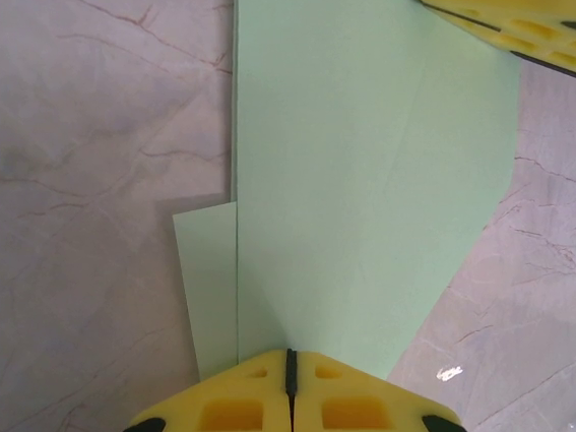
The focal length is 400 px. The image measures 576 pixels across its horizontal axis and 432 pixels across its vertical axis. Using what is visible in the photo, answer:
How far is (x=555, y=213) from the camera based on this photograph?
0.15 meters

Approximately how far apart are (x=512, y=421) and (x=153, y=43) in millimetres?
179

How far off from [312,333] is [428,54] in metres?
0.08

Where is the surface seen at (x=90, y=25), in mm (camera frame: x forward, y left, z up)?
(65, 32, 31)

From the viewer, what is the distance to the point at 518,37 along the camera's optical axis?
0.09 m

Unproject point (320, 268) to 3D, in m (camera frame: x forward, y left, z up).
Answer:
(0.094, -0.008, -0.013)

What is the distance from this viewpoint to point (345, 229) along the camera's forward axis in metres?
0.10

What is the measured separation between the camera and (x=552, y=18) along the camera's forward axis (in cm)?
7.2

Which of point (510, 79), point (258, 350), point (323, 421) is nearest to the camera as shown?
point (323, 421)

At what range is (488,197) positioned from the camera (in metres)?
0.12

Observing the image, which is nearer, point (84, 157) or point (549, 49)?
point (84, 157)

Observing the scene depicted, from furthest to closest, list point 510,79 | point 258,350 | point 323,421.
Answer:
1. point 510,79
2. point 258,350
3. point 323,421

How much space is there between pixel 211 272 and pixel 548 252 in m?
0.13

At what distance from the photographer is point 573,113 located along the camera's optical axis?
0.14 m

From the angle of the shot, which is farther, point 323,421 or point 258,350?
point 258,350

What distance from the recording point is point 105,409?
7.4 centimetres

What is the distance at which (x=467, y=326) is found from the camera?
0.425 ft

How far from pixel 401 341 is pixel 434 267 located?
0.076 ft

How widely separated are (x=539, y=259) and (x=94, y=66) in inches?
6.11

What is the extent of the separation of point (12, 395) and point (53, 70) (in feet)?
0.18

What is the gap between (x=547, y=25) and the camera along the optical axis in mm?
77

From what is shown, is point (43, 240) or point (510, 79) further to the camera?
point (510, 79)

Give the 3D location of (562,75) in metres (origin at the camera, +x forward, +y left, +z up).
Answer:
(0.137, -0.094, 0.048)
